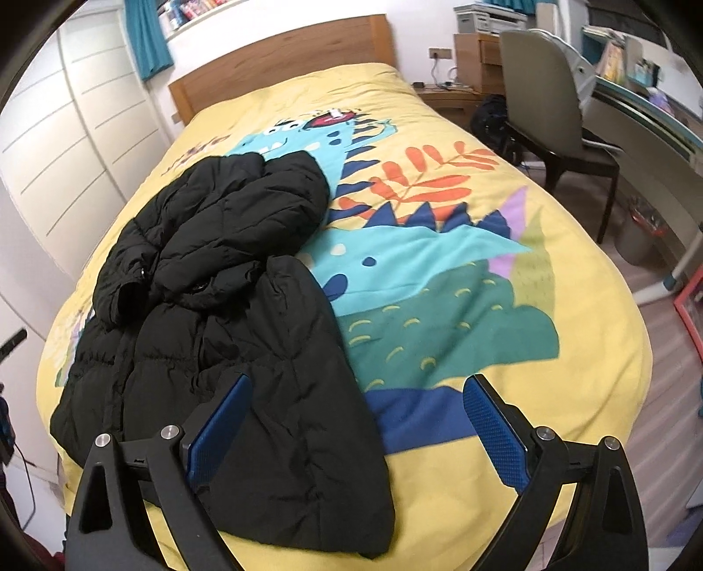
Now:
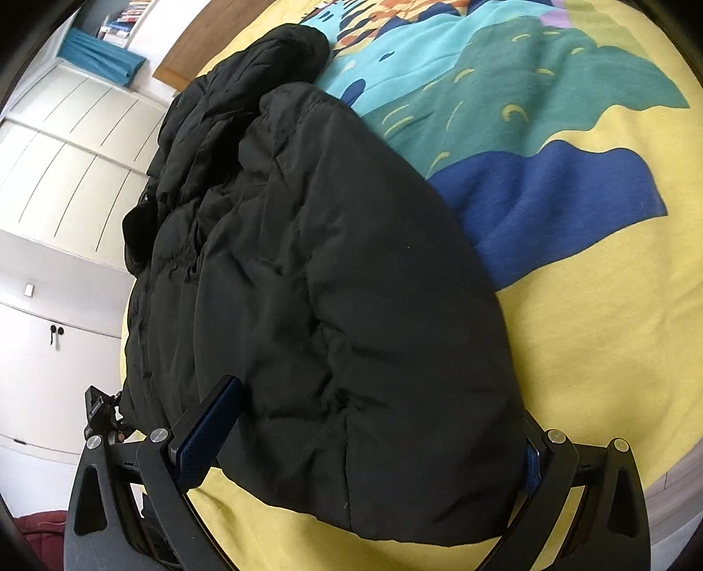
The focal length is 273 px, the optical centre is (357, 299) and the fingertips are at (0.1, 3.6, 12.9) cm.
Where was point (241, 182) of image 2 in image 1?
[243, 330]
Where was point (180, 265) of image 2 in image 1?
[177, 368]
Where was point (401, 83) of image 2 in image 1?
[370, 298]
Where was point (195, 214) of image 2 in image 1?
[198, 332]
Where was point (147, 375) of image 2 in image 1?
[114, 428]
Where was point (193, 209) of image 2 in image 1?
[196, 325]
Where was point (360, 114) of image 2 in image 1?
[336, 314]
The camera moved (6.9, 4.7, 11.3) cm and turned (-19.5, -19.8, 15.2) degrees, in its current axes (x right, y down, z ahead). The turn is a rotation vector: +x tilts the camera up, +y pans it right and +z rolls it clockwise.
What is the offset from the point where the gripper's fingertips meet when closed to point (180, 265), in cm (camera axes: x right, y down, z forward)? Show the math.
In image 1: (177, 368)
Lens distortion: large, but it has little effect on this depth
With the camera's turn undone = (177, 368) rotated by (19.5, 19.8, -15.2) degrees = (303, 297)
Parallax in x = 303 - 180 = 123 px
Pixels from centre = 303 - 357 = -54 px
Depth = (focal length * move right - pixels from centre * move ahead) / parallax = (273 * 6.9 - (-54) * 11.3) / 123 = (1883.7 - (-610.2)) / 123 = 2493.9 / 123 = 20.3 cm
Right of the camera: about -15.7 cm
Down from the camera: about -3.0 cm
Offset = (right, down, depth) - fingertips = (-15.7, -3.0, 20.3) - (0.1, 3.6, 12.9) = (-15.8, -6.6, 7.4) cm
Is that point where the fingertips would close? no
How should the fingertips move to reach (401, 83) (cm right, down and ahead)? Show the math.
In image 1: (370, 298)
Lens distortion: too large to triangulate
Depth by eye: about 15.6 cm
Right of the camera: about 3.3 cm
Down from the camera: about -16.4 cm
Offset = (right, down, depth) - fingertips = (3.3, -16.4, 15.6) - (0.1, 3.6, 12.9) = (3.2, -20.0, 2.7) cm
Is that point where the fingertips would close? no
